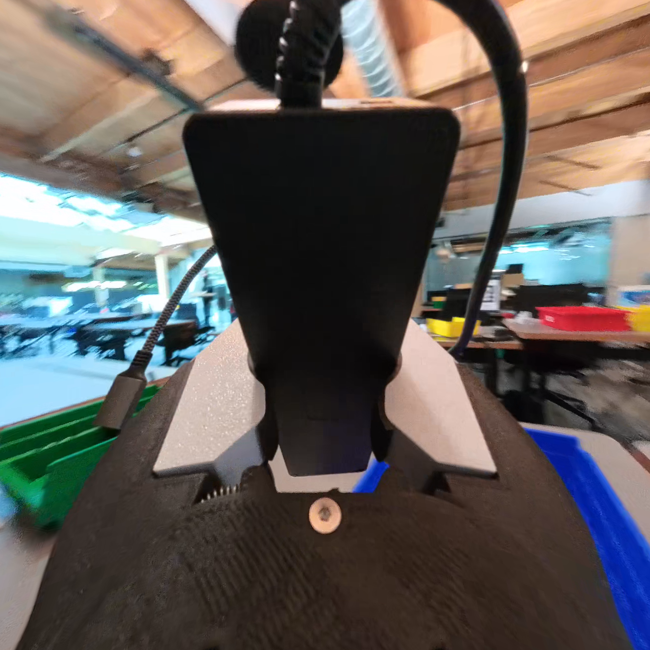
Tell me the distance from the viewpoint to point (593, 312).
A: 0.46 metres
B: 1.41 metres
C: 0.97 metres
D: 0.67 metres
B
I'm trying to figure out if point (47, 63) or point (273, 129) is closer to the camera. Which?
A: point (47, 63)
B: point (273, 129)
B
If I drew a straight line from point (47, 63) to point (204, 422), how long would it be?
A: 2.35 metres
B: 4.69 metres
B
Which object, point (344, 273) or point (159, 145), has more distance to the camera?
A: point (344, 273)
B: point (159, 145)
B
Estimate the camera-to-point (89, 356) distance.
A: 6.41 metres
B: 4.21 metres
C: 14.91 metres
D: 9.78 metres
B
